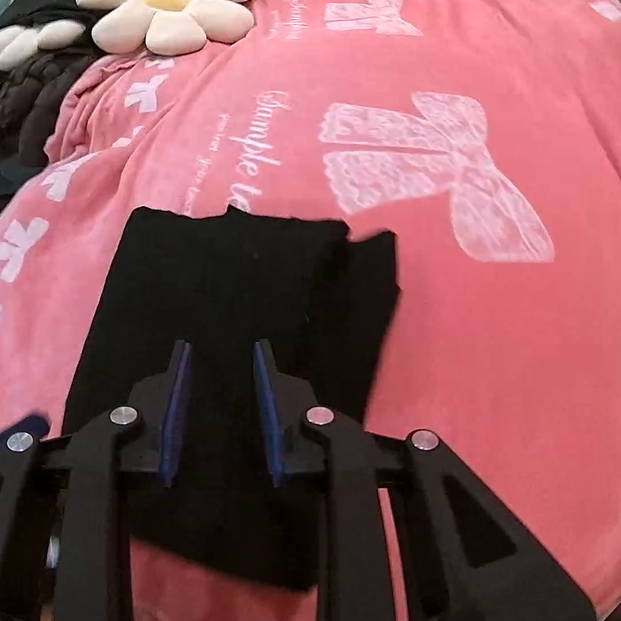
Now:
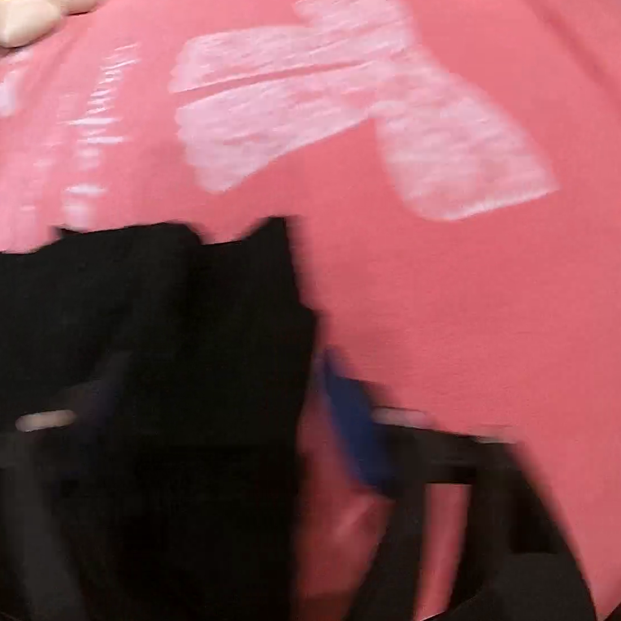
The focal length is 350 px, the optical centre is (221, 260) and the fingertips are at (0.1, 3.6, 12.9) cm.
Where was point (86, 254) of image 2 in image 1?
[256, 228]
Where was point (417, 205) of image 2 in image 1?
[464, 246]
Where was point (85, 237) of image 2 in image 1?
[253, 218]
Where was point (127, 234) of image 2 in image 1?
[291, 222]
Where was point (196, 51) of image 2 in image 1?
[337, 115]
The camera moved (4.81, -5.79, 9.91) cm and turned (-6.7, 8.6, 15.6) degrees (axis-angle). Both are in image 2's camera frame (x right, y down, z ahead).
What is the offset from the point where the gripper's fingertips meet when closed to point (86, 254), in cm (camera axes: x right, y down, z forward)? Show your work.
In image 1: (256, 228)
Lens distortion: too large to triangulate
Depth ≈ 18.1 cm
Right of the camera ≈ -7.4 cm
Down from the camera ≈ -0.3 cm
From the fingertips = (right, down, depth) - fingertips = (-7.4, -0.3, 18.1) - (0.1, 3.6, 12.9) = (-7.5, -3.9, 5.2) cm
Would the fingertips close on that exact spot? no
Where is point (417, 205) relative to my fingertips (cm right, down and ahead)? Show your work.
In image 1: (464, 246)
Lens distortion: too large to triangulate
Depth ≈ 15.0 cm
Right of the camera ≈ 9.6 cm
Down from the camera ≈ -2.6 cm
From the fingertips = (right, down, depth) - fingertips = (9.6, -2.6, 15.0) - (0.1, 3.6, 12.9) = (9.5, -6.2, 2.1) cm
Would the fingertips close on that exact spot? no
